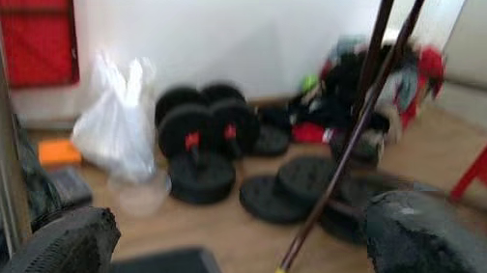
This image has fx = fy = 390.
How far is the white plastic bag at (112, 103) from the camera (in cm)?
119.4
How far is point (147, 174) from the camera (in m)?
1.137
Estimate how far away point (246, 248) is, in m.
0.975
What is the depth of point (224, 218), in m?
1.061
